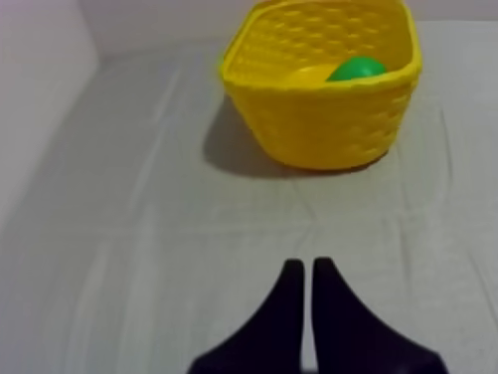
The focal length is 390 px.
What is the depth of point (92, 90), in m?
0.609
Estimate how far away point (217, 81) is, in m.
0.551
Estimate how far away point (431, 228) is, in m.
0.327
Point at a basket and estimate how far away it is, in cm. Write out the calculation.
Pixel: (317, 119)
Opposite edges: (224, 85), (415, 85)
Apparent size = 415 − 224 = 191 px
True size ≈ 17.3 cm
Distance = focal length × true size / apparent size = 390 × 17.3 / 191 = 35.3 cm
